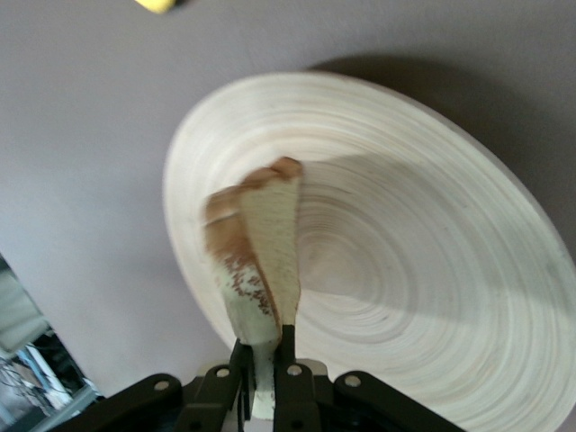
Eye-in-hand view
- What distance separates the spot at pixel (373, 192) from the camera? A rough figure will do.
- 20 cm
- In this picture, how far from the camera is the spot at pixel (409, 262)? A rough figure will do.
- 21 cm
- What's the distance from my viewpoint to the spot at pixel (109, 413)? A rough figure will do.
- 10 cm
- i need the depth for the spot at pixel (547, 22)
A rough figure will do.
- 14 cm
- So how far away from us is the spot at pixel (467, 93) in this picture? A rough figure will do.
- 17 cm
- what depth is the spot at pixel (503, 38) at
A rough figure will do.
- 15 cm
